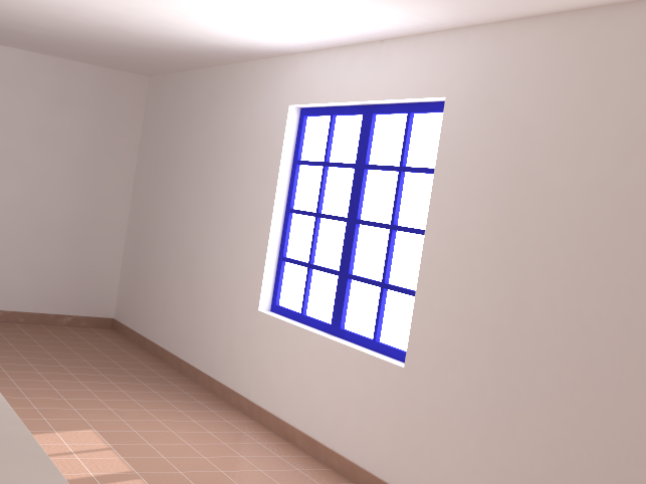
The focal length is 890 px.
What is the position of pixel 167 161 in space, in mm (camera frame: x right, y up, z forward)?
(-1403, 729, 7978)

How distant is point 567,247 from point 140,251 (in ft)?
17.3

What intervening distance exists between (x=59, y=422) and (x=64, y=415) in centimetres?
17

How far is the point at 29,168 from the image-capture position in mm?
8174

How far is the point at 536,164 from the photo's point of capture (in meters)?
4.03

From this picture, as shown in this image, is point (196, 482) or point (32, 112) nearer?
point (196, 482)

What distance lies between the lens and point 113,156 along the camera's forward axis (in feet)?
28.1

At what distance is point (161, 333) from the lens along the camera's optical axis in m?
7.64

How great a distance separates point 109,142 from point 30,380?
3.08m

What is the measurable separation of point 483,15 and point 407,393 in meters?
1.94

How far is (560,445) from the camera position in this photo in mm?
3741

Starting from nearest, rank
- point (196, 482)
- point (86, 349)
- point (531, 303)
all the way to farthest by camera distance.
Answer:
point (531, 303) → point (196, 482) → point (86, 349)

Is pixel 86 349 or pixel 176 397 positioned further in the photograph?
pixel 86 349

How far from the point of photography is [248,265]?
6367 mm

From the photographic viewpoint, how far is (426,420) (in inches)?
177

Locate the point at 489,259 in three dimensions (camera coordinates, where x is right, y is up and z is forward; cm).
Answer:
(79, -8, 422)

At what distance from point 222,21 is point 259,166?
4.34 feet

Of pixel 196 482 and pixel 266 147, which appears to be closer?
pixel 196 482

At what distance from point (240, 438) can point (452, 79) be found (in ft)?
8.26

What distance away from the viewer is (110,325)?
872 cm

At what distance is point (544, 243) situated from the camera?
12.9 ft

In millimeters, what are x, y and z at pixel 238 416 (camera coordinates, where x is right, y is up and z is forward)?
(-571, -1177, 6032)

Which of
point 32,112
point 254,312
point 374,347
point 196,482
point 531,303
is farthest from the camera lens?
point 32,112
